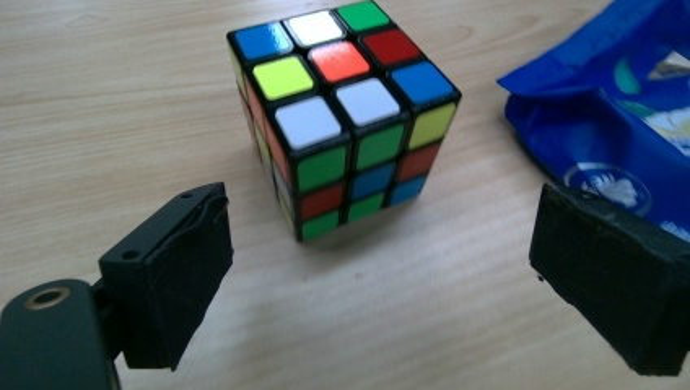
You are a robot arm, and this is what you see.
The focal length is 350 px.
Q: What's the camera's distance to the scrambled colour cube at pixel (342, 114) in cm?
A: 10.2 centimetres
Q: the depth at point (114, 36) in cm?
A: 19.5 centimetres
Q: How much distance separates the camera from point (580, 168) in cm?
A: 14.5 centimetres
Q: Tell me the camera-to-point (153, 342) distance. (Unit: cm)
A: 6.7 centimetres
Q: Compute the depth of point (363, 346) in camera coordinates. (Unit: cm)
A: 12.1 centimetres
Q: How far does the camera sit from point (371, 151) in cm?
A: 10.9 centimetres
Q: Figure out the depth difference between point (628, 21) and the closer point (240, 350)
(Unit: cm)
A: 5.6 centimetres
